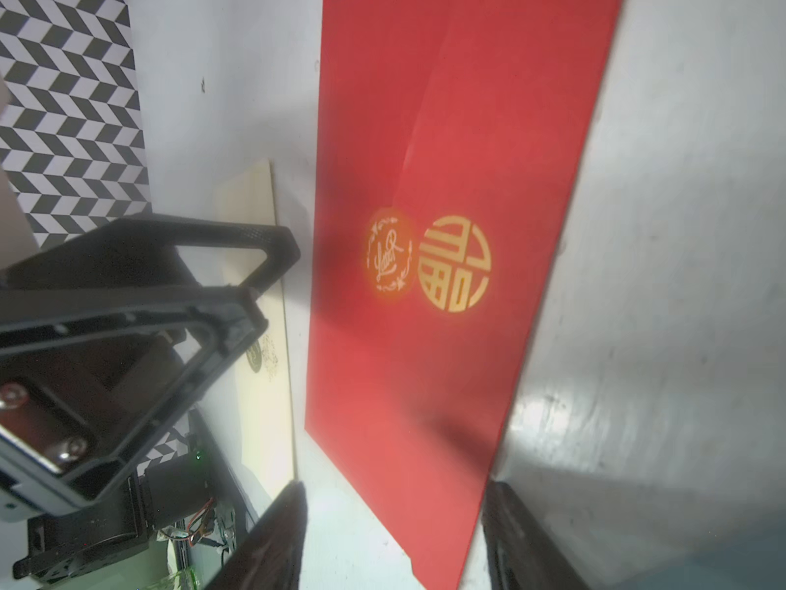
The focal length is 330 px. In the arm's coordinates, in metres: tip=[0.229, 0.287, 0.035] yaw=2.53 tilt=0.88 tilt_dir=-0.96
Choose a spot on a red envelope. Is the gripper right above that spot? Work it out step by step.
Red envelope: at (460, 89)
Going straight down, the gripper lands at: (436, 457)
Offset right in the picture ≈ 0.003 m
Offset up in the picture ≈ 0.105 m
Picture right, in the arm's axes = (cos(yaw), sin(yaw)) = (cos(2.53), sin(2.53)) = (-0.819, 0.574)
Picture up, in the arm's axes = (-sin(yaw), cos(yaw)) = (-0.574, -0.819)
Move = offset right × picture right + offset up × picture up = 0.003 × (-0.819, 0.574) + 0.105 × (-0.574, -0.819) = (-0.063, -0.084) m
Goal = tip + move = (0.229, 0.287) + (-0.063, -0.084) = (0.166, 0.203) m
Length of the move = √((-0.063)² + (-0.084)²) = 0.105 m
Lined up (within 0.02 m)? 0.105 ≥ 0.02, so no
